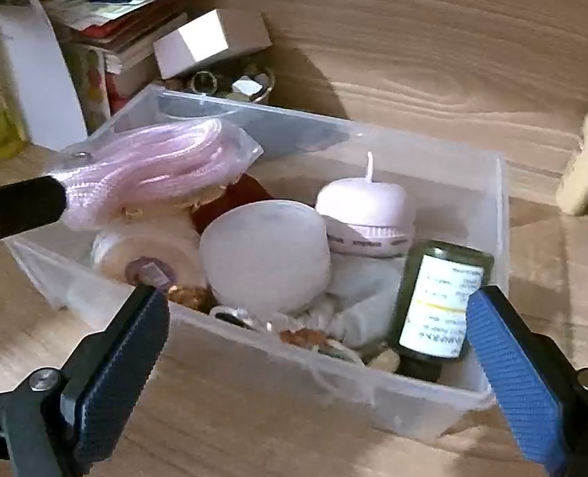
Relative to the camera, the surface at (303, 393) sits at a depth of 191 mm.
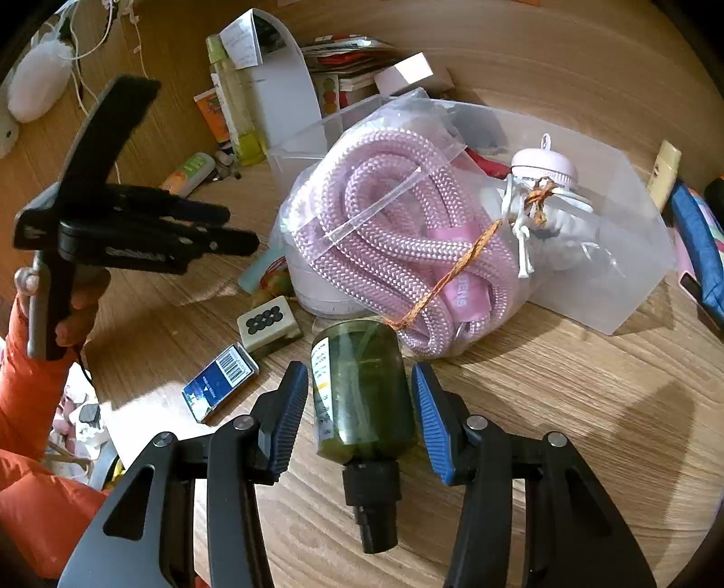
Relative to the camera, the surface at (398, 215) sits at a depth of 102 mm.
